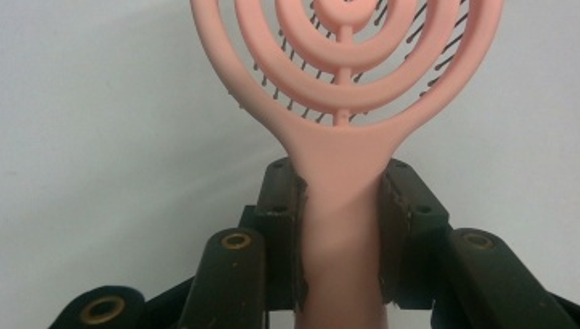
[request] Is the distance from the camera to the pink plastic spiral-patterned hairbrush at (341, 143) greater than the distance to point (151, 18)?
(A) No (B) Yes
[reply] A
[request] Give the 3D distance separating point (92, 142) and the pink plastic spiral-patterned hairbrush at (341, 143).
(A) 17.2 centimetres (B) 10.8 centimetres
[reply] A
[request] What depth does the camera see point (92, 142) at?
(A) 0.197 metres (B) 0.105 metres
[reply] A
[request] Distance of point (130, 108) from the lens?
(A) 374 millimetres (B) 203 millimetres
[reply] B
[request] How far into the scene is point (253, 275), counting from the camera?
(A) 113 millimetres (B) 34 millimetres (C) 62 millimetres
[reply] C
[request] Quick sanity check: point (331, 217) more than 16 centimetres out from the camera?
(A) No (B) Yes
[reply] A
